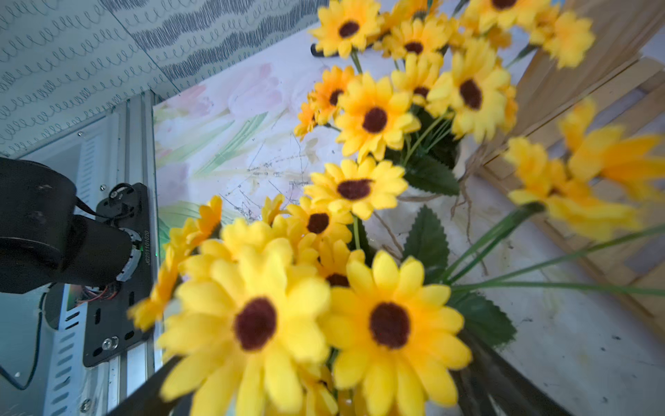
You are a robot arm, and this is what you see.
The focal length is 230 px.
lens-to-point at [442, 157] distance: 184 mm
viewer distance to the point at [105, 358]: 235 mm
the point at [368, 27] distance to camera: 120 mm
